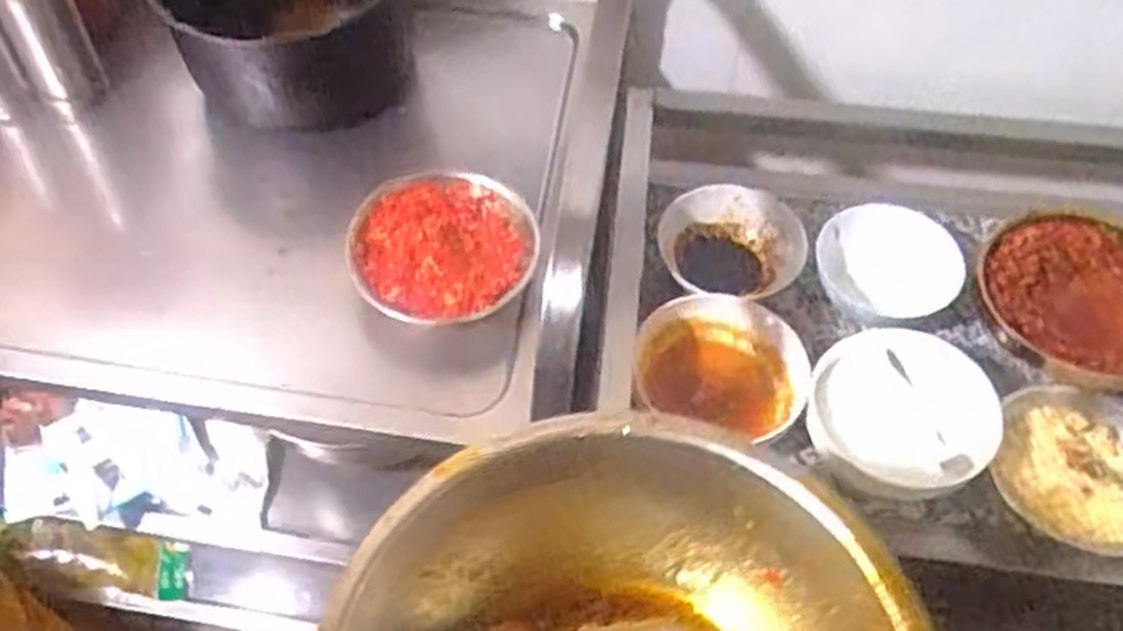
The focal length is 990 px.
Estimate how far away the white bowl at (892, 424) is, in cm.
80.1
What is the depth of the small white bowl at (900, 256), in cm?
87.1
